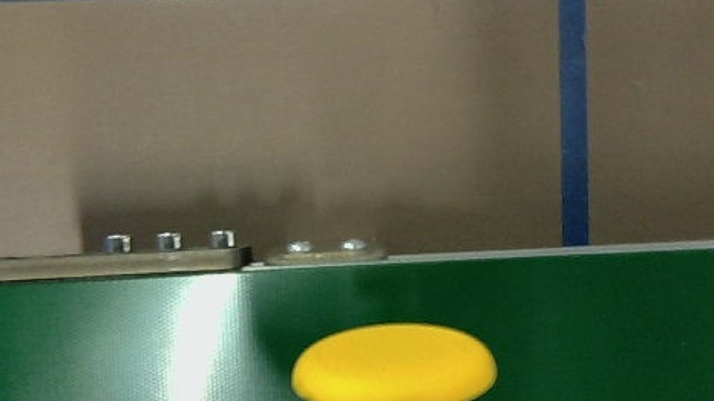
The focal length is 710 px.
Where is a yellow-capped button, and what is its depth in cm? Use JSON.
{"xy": [391, 377], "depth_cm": 13.4}
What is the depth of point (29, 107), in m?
0.256
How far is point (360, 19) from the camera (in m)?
0.259
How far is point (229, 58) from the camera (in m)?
0.258
